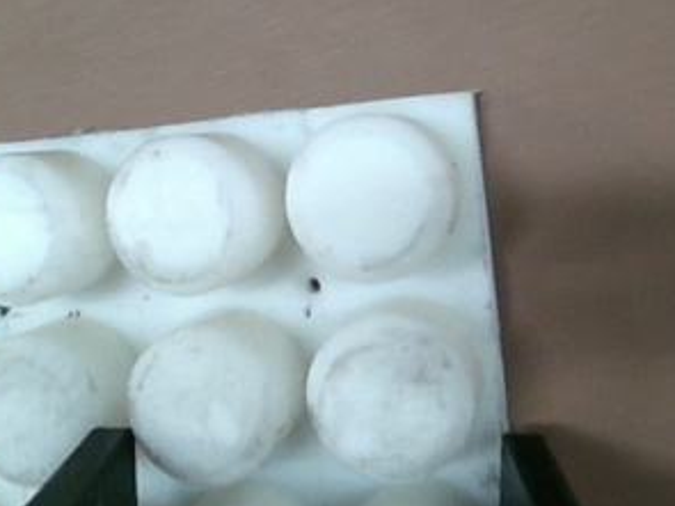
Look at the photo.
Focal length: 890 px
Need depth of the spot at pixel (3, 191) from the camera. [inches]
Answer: Approx. 6.0 in.
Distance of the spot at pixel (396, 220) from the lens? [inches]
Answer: Approx. 5.4 in.
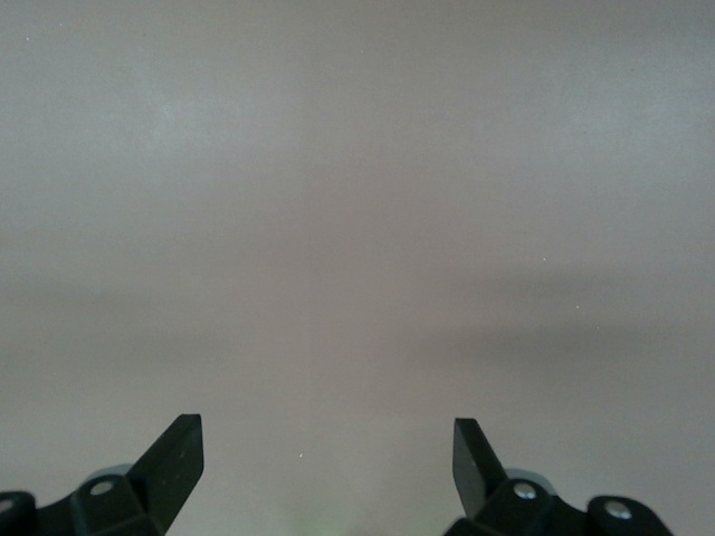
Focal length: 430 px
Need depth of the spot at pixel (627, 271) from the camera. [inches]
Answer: Approx. 21.5 in.
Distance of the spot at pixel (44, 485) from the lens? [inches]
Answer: Approx. 24.6 in.
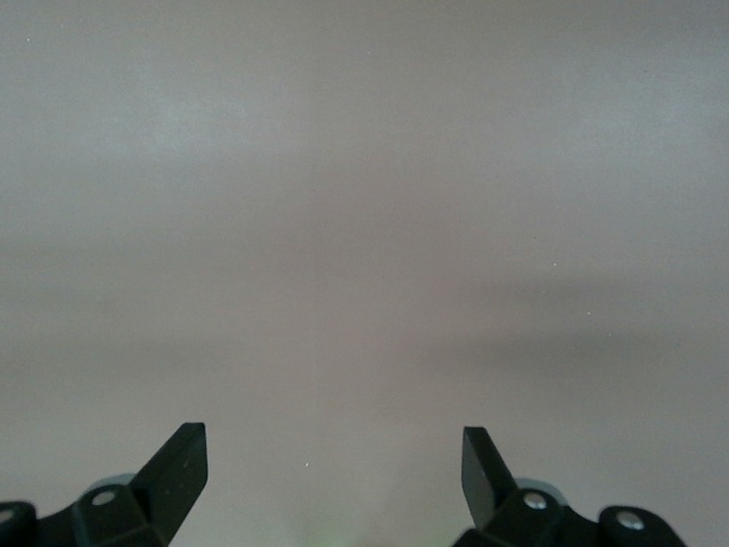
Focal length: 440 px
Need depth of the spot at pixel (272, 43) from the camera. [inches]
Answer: Approx. 19.8 in.
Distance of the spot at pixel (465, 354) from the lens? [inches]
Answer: Approx. 22.5 in.
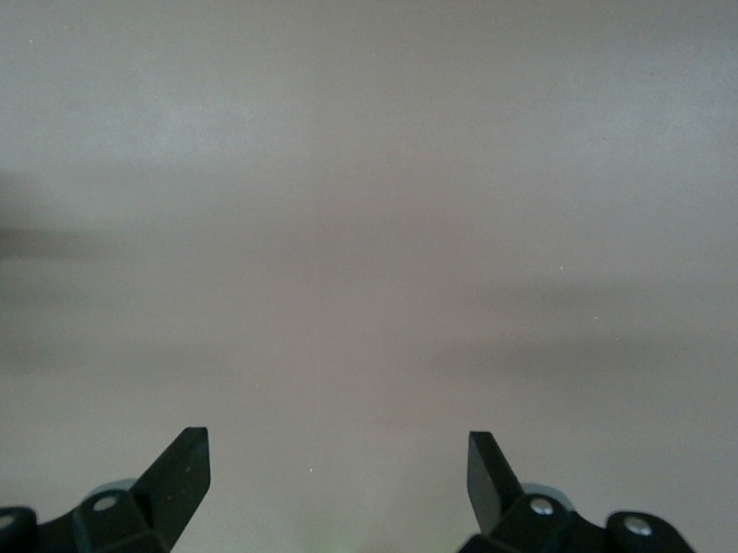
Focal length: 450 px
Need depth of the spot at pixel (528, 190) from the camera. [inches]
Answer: Approx. 20.9 in.
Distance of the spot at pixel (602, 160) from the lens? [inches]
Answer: Approx. 20.6 in.
